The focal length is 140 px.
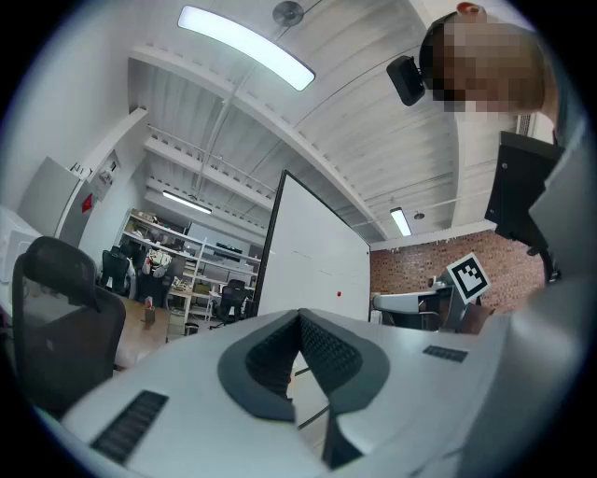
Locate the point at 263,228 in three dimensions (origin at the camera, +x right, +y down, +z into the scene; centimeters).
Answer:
(-146.5, -36.4, 548.4)

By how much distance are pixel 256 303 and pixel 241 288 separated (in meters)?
2.98

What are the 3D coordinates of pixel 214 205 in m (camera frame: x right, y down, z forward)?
(-2.869, -1.051, 4.203)

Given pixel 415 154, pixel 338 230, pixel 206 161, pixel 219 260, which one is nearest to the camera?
pixel 338 230

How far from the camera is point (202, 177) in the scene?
9.640 feet

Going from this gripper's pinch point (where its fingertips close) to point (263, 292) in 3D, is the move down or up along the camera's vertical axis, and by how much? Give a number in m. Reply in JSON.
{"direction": "down", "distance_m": 0.168}

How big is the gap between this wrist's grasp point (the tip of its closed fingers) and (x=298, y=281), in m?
0.59

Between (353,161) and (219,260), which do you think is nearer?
(353,161)

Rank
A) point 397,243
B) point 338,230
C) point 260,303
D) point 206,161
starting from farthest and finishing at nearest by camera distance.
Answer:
1. point 397,243
2. point 206,161
3. point 338,230
4. point 260,303

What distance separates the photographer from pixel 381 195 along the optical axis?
2.82 meters

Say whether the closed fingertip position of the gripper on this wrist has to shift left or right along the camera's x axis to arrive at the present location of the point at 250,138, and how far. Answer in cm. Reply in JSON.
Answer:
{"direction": "left", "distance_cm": 81.4}

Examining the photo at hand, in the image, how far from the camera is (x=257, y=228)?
5326 mm

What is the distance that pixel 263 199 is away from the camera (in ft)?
11.06

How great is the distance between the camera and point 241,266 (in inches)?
235.88

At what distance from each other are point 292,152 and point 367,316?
2586 millimetres

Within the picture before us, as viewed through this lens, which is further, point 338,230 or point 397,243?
point 397,243

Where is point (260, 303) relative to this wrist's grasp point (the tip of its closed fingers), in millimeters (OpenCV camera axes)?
(-164, 208, 402)

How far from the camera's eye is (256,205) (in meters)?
4.01

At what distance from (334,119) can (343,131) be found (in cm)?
22.1

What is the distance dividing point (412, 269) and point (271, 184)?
4.53m

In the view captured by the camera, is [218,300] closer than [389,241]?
Yes

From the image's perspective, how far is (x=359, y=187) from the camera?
271.4cm

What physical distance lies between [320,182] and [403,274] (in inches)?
142.10

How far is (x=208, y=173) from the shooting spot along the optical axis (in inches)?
98.07

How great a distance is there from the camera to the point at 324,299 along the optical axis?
31.99 inches

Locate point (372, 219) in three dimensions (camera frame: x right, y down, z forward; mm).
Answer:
(1832, -445, 3323)

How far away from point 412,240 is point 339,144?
3.82m
